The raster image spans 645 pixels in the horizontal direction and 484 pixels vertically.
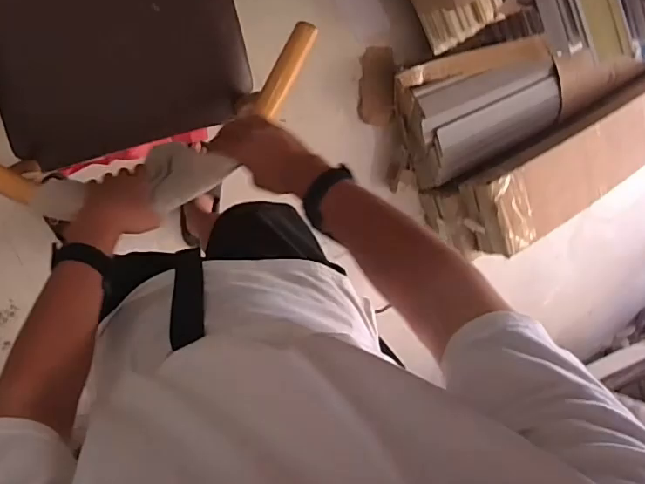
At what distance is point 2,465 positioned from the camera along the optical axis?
28.2 cm

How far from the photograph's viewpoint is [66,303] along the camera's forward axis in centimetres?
44.5

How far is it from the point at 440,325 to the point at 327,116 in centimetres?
103.1

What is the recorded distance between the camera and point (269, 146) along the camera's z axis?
24.41 inches

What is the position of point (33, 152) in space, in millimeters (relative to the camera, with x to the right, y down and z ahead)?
(-495, -150, 818)

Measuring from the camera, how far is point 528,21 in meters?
1.32

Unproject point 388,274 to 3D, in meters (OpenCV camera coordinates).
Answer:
(0.061, 0.030, 0.486)

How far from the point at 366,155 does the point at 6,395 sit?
4.098ft

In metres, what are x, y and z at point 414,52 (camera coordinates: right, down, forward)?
(0.274, -0.507, 1.409)

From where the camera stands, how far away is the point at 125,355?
49.1 cm

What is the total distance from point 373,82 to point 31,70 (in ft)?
3.00

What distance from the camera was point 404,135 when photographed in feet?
4.64

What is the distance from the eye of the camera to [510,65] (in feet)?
4.56

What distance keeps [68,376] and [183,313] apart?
4.90 inches

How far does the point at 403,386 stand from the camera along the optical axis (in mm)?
354

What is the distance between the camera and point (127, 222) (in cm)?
57.8
